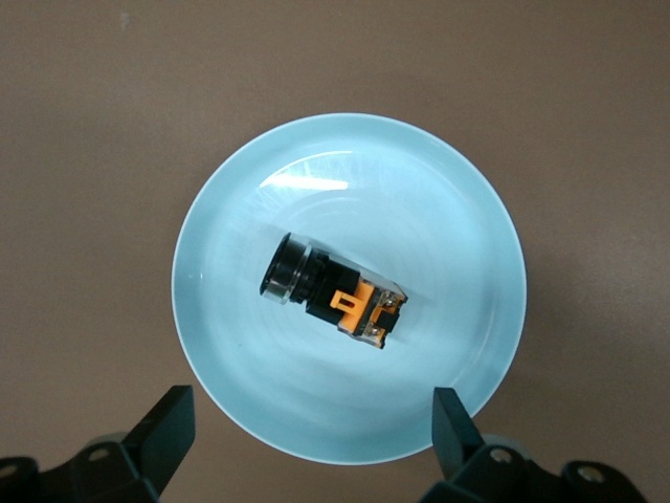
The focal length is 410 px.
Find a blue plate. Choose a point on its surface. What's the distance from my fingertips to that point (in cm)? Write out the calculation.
Where the fingertips would meet: at (312, 409), depth ≈ 16.4 cm
Blue plate: at (369, 186), depth ≈ 21.9 cm
Forward = object depth − fingertip depth = 21.9 − 16.4 = 5.5 cm
Right of the fingertips ≈ 2.7 cm
Down from the fingertips ≈ -10.0 cm
Distance = √(forward² + right² + down²) = √(5.5² + 2.7² + (-10.0)²) = 11.7 cm
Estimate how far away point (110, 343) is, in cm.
24.8
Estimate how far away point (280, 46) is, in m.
0.23
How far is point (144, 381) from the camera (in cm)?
24.6
